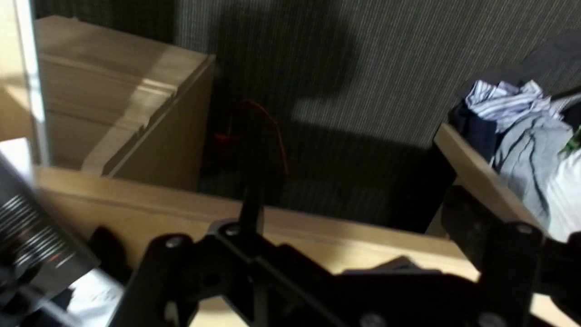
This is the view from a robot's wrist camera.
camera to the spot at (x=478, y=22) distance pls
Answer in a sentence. The depth is 890 millimeters.
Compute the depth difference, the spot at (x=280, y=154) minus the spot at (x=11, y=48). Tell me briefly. Around 835 millimeters deeper.
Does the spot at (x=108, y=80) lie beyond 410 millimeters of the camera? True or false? True.
